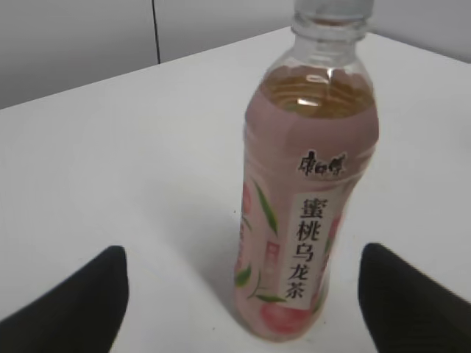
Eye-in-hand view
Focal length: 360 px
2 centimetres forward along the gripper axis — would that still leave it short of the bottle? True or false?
true
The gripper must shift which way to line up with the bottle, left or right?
To grasp the bottle, the jaws have to slide right.
